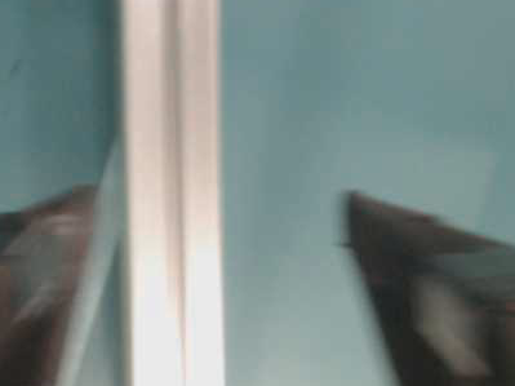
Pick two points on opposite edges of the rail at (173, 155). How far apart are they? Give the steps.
Real size ≈ 3.6 cm
Edges: (125, 156), (219, 155)
Size in the image = √((219 − 125)² + (156 − 155)²) = 94 px
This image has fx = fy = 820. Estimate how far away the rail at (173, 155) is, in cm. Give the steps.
Depth = focal length × real size / size in the image = 820 × 3.6 / 94 = 31.4 cm
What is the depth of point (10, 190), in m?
0.31
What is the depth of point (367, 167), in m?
0.34
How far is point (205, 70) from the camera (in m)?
0.31
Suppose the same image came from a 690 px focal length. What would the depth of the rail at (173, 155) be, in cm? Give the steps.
Depth = focal length × real size / size in the image = 690 × 3.6 / 94 = 26.4 cm
